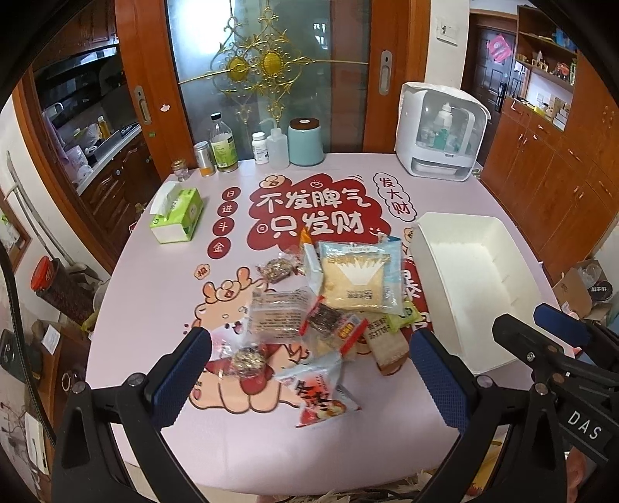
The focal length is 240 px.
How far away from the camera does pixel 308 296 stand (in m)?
0.381

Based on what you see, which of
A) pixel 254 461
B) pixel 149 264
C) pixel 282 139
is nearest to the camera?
pixel 254 461

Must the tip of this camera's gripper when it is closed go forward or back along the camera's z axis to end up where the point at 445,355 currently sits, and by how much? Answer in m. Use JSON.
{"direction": "back", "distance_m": 0.049}

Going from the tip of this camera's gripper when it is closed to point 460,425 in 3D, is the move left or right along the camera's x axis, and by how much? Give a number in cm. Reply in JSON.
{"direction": "right", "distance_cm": 5.3}

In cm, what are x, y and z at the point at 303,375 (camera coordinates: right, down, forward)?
(-0.5, 14.8, 28.7)

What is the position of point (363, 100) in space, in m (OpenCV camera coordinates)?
(0.184, -0.533, 0.639)

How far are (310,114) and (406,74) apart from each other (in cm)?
35.3

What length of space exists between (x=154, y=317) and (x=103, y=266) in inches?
46.62

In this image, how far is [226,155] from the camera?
65.1 centimetres

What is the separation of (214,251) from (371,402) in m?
0.425

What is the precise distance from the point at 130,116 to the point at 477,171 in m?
3.511

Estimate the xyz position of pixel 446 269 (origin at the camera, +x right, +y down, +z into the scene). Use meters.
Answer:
(0.292, 0.014, 0.441)

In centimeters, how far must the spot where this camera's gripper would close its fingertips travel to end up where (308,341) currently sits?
22.4

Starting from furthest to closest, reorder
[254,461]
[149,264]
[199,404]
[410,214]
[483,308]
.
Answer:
[410,214]
[149,264]
[483,308]
[199,404]
[254,461]

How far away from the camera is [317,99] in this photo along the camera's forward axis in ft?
2.104

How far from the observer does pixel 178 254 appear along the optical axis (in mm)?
490

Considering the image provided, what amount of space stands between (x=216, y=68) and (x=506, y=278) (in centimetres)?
96.6

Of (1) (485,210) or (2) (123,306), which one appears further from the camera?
(1) (485,210)

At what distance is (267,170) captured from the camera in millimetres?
692

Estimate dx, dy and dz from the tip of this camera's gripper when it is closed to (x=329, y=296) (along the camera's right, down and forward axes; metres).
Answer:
(0.035, 0.022, 0.253)

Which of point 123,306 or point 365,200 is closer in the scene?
point 123,306

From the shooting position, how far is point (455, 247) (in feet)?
1.556

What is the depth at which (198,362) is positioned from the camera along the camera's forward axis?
0.093m

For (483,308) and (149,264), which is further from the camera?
(149,264)

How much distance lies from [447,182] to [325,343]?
66.1 cm

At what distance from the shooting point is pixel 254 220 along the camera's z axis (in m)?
0.548

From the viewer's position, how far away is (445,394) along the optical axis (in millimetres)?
70
